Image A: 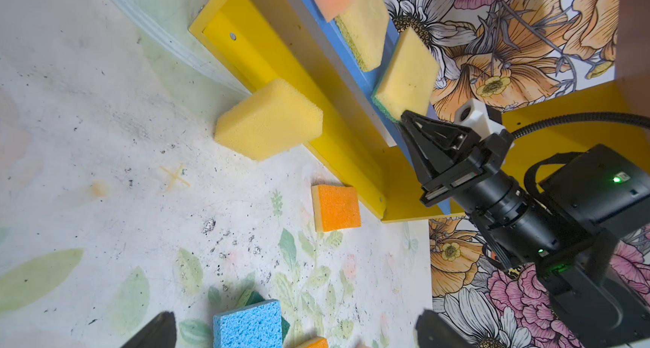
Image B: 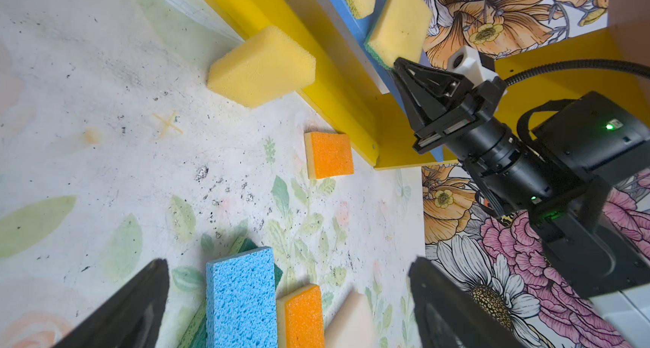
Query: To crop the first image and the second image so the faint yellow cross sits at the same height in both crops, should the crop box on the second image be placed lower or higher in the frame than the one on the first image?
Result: Higher
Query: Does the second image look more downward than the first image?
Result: Yes
